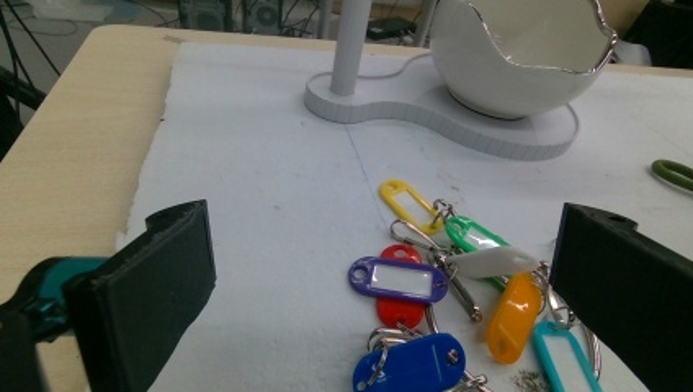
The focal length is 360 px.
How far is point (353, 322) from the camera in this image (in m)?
0.159

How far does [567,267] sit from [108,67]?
0.375 meters

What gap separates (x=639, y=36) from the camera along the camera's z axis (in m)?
2.537

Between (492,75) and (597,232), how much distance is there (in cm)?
20.2

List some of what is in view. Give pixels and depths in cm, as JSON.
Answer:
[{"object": "yellow tag", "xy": [411, 201], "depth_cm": 22.1}]

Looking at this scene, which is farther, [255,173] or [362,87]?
[362,87]

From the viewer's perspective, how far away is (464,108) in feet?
0.974

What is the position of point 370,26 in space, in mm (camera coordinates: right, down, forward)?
(158, -1054, 2215)

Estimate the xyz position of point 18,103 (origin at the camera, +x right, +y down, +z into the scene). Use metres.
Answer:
(-0.857, -0.239, 0.923)

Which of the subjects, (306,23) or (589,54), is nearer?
(589,54)

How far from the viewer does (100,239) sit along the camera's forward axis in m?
0.190

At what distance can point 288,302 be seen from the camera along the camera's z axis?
0.528 ft

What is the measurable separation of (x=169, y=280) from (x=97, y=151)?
0.220 metres

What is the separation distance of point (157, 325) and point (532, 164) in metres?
0.286

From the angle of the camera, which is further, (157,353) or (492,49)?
(492,49)

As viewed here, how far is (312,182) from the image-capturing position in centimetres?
22.2

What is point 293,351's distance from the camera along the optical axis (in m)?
0.146

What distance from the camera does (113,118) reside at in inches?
10.44
